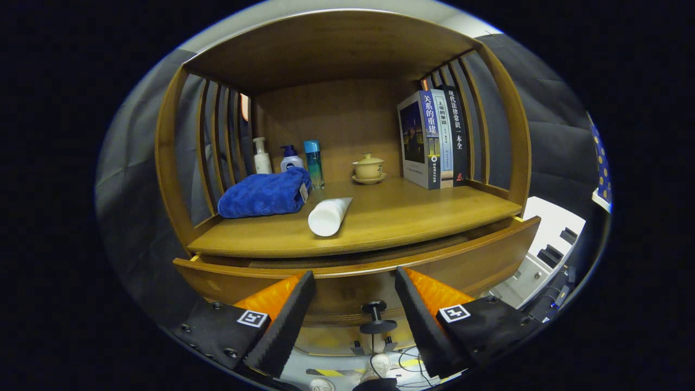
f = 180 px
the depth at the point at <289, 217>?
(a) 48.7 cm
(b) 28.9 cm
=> b
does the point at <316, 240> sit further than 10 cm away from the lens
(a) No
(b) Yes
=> b
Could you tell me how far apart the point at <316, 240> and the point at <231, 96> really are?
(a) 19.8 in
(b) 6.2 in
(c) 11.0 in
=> a
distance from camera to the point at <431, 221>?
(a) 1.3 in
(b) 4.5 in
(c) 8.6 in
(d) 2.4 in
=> c
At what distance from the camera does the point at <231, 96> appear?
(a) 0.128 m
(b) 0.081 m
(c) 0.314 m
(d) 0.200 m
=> c
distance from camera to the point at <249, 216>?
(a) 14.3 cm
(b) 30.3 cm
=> b
